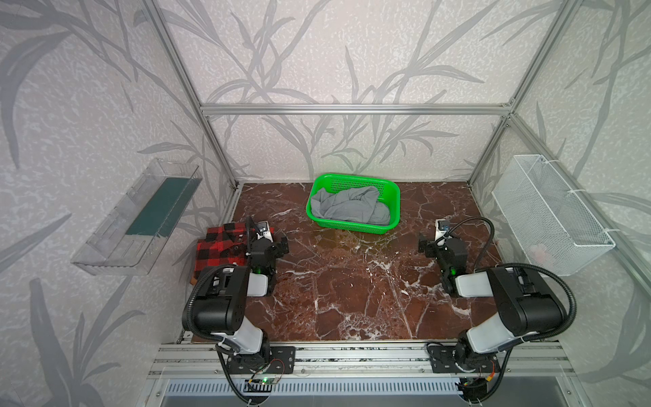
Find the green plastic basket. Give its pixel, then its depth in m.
(357, 204), 1.093 m
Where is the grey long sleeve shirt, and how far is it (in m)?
(360, 205), 1.092 m
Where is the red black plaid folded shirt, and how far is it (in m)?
(227, 244), 0.916 m
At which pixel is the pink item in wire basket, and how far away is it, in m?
(537, 250), 0.760 m
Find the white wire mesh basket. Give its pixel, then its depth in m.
(544, 231), 0.817 m
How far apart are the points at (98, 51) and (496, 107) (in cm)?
124.3
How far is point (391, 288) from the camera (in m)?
0.908
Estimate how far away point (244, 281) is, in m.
0.502
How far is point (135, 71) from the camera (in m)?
0.695
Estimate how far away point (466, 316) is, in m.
0.847
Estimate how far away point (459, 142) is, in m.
1.131
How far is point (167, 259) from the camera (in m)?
0.832
